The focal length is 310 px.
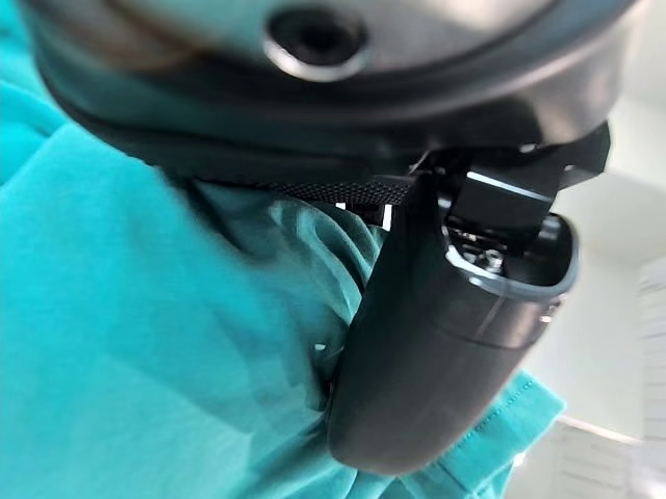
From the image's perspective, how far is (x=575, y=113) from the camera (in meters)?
0.062

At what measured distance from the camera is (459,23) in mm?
52

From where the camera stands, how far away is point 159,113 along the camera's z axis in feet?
0.207

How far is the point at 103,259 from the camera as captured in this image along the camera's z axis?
0.287ft

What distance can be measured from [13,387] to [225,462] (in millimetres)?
55

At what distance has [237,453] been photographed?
9.2cm

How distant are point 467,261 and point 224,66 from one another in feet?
0.198

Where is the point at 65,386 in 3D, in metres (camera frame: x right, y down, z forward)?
(-0.069, 0.030, 0.076)

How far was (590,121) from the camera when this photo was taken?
6.4 cm

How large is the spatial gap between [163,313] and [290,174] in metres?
0.053

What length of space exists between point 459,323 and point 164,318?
0.078 metres

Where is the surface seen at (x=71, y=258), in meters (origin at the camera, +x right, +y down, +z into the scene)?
(-0.075, -0.001, 0.085)

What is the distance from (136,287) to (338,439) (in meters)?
0.072

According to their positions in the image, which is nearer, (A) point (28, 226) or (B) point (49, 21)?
(B) point (49, 21)

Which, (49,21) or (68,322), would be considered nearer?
(49,21)

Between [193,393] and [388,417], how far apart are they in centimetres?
5.4

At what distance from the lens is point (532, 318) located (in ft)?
0.221

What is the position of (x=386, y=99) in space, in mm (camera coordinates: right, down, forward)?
(7, -30, 58)

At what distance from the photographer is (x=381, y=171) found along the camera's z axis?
0.075 meters

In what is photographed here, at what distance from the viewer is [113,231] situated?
0.090 meters
